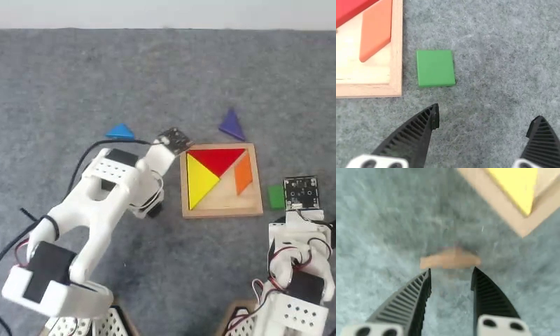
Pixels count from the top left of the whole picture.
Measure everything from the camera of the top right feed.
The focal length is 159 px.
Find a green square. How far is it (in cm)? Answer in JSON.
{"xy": [435, 67], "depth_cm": 15.5}
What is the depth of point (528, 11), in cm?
20.8
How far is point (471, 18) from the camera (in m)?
0.187
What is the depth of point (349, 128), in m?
0.135
